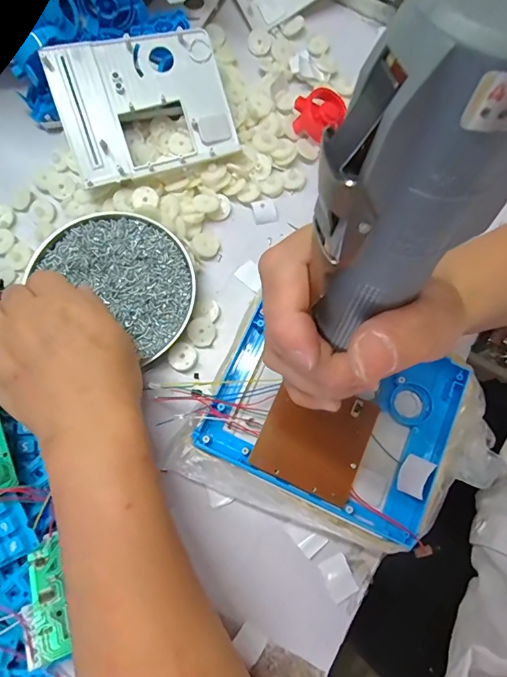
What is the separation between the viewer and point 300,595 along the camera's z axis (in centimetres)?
30.4

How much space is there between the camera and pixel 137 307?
1.140 ft

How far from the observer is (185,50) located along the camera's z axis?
1.188 ft

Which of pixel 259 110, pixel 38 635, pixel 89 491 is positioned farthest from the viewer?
pixel 259 110

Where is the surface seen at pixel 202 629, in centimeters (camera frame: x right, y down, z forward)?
(-2.5, 14.6, 20.7)

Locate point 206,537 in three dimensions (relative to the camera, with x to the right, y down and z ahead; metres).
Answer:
(-0.035, 0.150, 0.313)

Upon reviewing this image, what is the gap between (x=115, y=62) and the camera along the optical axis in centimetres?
35.4

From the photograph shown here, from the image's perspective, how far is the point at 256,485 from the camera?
11.43 inches

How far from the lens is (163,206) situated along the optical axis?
36.2 centimetres

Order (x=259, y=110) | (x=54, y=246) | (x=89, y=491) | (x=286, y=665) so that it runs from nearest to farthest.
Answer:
(x=89, y=491) < (x=286, y=665) < (x=54, y=246) < (x=259, y=110)

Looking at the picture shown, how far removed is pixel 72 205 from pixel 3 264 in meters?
0.08

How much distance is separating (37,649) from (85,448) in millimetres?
141

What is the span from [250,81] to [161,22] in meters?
0.10

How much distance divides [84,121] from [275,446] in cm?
31.3

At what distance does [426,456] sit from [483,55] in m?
0.27

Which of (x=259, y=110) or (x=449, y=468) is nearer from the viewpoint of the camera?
(x=449, y=468)

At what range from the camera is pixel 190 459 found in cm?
29.5

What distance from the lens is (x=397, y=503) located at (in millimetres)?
288

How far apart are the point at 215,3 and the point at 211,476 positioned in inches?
18.42

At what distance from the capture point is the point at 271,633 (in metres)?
0.30

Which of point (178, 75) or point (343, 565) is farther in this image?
point (178, 75)

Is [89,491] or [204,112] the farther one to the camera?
[204,112]

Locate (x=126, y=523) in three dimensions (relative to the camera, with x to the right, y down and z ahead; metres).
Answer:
(-0.063, 0.092, 0.205)
